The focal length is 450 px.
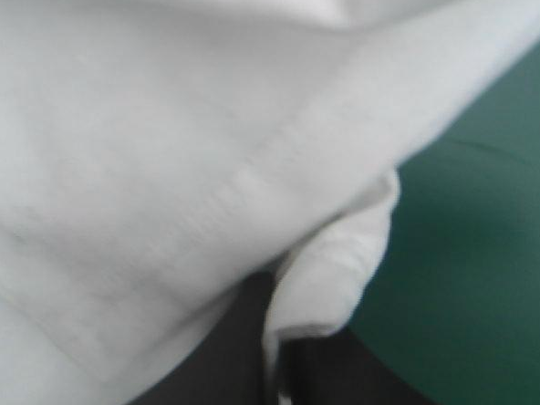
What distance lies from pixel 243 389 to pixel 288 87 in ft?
0.209

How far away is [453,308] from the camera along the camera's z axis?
119mm

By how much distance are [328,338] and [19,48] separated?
0.308 ft

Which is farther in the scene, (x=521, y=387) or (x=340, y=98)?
(x=521, y=387)

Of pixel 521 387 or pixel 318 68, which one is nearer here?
pixel 318 68

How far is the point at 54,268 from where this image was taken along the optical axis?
121 millimetres

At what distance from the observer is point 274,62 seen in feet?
0.329

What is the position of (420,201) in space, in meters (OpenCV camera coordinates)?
(0.037, 0.000, 0.110)

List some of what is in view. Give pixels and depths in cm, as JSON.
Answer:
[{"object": "T-shirt", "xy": [166, 153], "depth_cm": 10.8}]

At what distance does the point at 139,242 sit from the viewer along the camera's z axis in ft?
0.375

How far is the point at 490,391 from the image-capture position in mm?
126

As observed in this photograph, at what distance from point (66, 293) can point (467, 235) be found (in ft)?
0.343

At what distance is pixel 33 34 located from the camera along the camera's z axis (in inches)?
4.05

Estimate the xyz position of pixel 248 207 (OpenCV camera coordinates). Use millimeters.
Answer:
(-5, 1, 106)

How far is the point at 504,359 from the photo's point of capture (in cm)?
12.2

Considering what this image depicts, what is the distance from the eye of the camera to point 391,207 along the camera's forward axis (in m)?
0.108

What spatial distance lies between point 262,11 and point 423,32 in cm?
3.4
